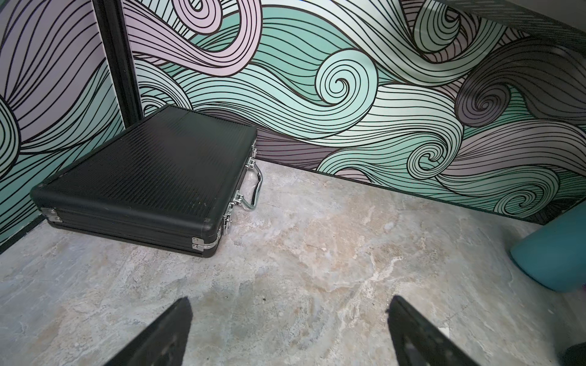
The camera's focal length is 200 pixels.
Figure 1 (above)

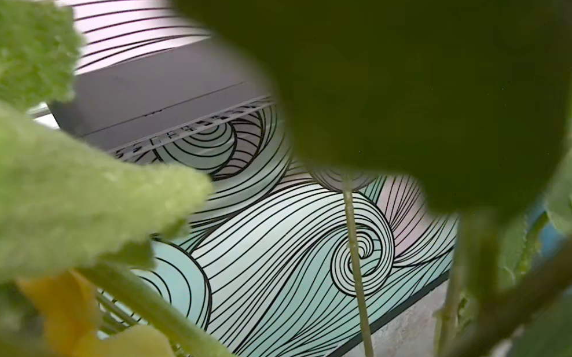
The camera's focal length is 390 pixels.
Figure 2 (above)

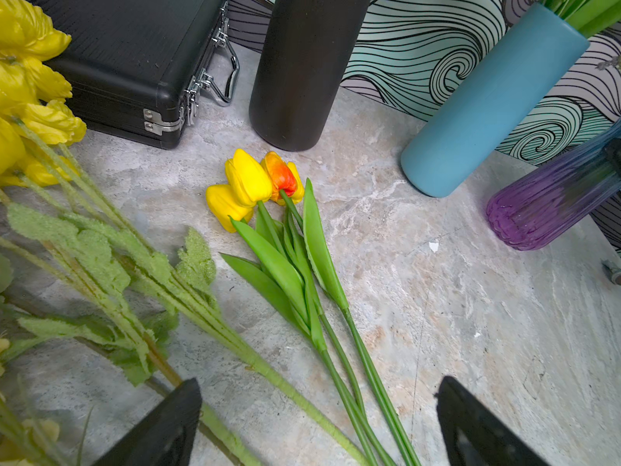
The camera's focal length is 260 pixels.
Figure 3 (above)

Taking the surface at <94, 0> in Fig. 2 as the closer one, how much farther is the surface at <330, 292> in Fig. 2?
11.4 cm

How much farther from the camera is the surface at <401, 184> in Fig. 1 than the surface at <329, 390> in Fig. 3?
34.7 cm

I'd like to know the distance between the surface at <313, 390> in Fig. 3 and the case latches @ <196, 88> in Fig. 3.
30.9 cm

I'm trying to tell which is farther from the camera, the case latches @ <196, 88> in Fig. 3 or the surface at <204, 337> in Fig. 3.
The case latches @ <196, 88> in Fig. 3

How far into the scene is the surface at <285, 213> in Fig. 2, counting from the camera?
52.2 cm

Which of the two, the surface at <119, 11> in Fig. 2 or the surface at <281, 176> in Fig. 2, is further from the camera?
The surface at <281, 176> in Fig. 2

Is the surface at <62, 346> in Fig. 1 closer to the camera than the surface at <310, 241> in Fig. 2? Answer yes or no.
Yes

